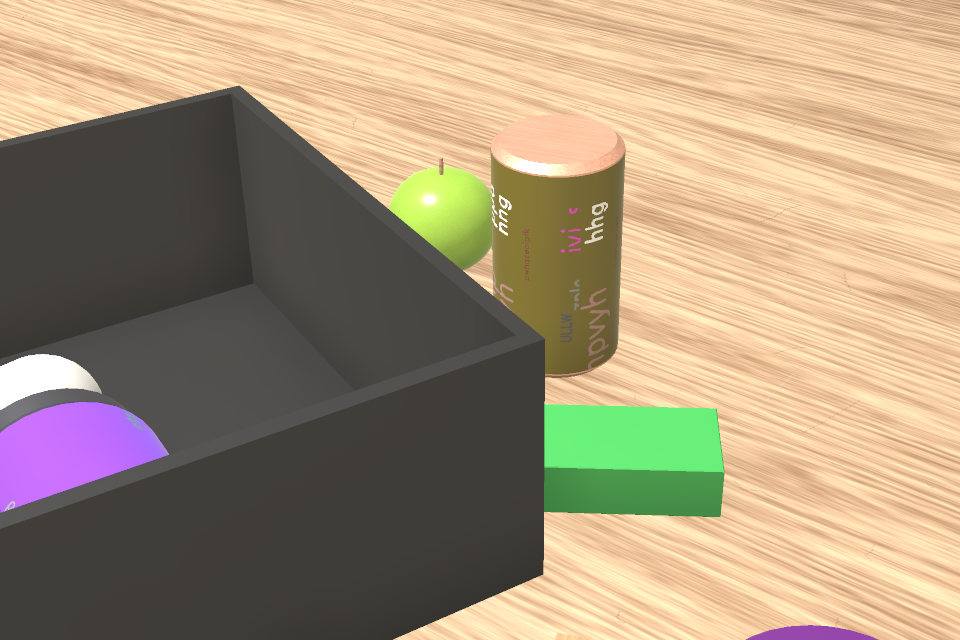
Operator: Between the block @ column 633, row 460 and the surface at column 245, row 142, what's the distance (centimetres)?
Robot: 28.0
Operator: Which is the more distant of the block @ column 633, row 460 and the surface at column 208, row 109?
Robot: surface at column 208, row 109
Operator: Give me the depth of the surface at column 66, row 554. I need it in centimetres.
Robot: 47.5
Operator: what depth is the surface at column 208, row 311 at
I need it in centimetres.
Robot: 79.4
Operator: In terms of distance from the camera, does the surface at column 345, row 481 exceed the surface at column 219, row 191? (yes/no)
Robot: no
